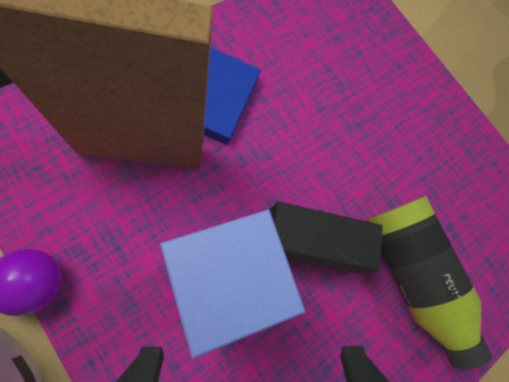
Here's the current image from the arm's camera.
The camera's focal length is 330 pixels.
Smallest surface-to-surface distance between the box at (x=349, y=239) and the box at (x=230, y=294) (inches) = 0.7
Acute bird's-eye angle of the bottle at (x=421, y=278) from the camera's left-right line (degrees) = 67
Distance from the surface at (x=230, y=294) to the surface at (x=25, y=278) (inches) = 5.9
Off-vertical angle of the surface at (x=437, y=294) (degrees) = 53
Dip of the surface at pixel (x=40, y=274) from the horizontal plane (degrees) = 49
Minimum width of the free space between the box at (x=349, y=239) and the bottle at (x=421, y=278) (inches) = 0.3
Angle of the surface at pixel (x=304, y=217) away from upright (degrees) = 90
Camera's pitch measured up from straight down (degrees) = 19
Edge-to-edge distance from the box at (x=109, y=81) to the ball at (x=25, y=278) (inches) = 3.1
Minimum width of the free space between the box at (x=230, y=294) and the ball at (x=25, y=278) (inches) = 3.0
